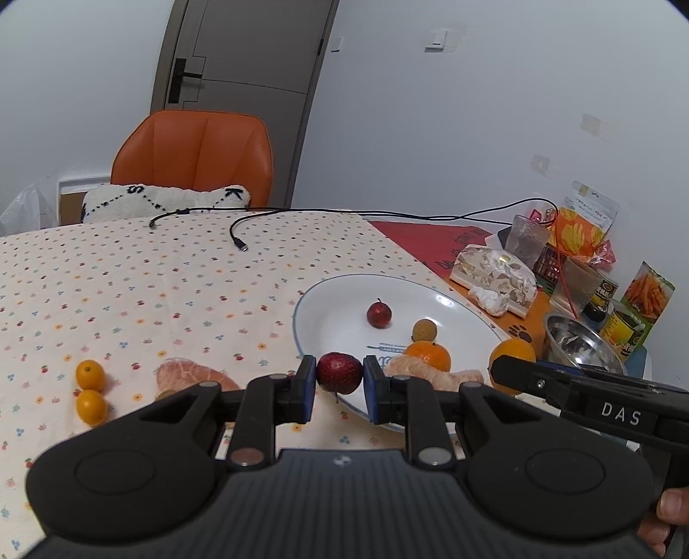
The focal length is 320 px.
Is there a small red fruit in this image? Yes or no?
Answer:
Yes.
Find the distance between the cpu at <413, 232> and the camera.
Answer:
The camera can't see the cpu from here.
